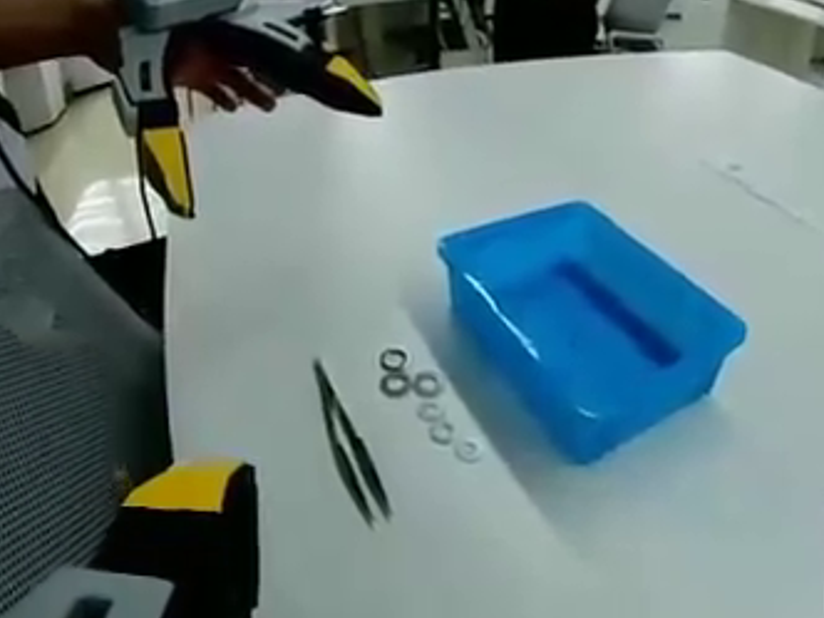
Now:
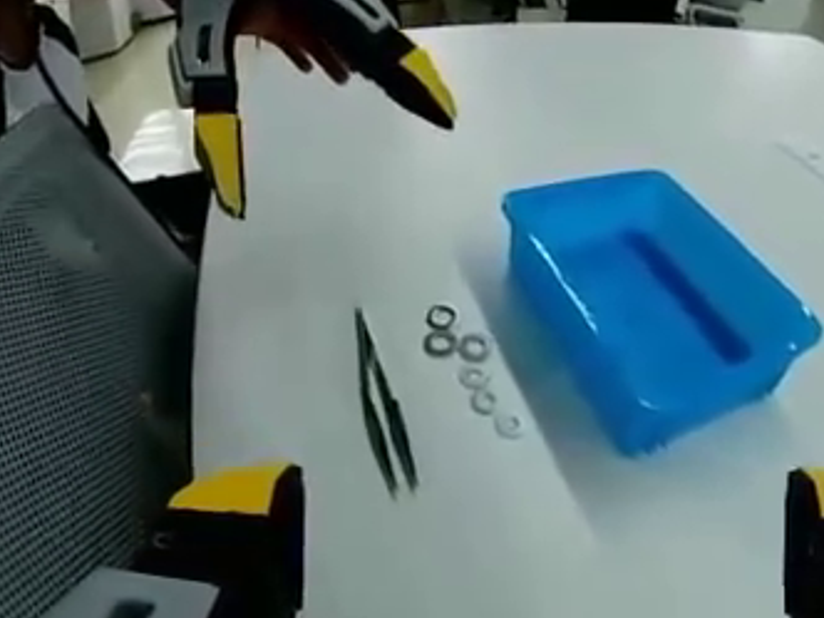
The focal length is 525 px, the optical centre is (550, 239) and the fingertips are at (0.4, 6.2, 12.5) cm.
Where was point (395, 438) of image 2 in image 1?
[365, 473]
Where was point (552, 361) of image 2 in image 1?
[499, 387]
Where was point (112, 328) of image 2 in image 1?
[87, 407]
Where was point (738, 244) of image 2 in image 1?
[663, 263]
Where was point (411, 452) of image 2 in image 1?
[382, 485]
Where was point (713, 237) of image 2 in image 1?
[638, 258]
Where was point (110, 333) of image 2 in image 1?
[85, 412]
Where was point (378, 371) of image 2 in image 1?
[341, 414]
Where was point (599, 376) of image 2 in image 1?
[543, 394]
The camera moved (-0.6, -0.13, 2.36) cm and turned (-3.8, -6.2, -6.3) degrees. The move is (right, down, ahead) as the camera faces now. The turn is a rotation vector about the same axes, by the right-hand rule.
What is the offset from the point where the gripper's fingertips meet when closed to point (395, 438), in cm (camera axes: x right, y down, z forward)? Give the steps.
Match in image 1: (365, 473)
Lens distortion: too large to triangulate
Depth by eye ≈ 23.6 cm
Right of the camera ≈ -7.6 cm
Down from the camera ≈ 9.7 cm
From the fingertips = (right, down, depth) − fingertips = (-7.6, 9.7, 23.6) − (0.4, 6.2, 12.5) = (-8.0, 3.5, 11.1) cm
Between the fingers? no
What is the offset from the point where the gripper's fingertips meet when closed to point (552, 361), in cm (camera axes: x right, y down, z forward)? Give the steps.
Match in image 1: (499, 387)
Lens distortion: too large to triangulate
Depth by eye ≈ 28.6 cm
Right of the camera ≈ 0.1 cm
Down from the camera ≈ 6.8 cm
From the fingertips = (right, down, depth) − fingertips = (0.1, 6.8, 28.6) − (0.4, 6.2, 12.5) = (-0.3, 0.6, 16.1) cm
Between the fingers? no
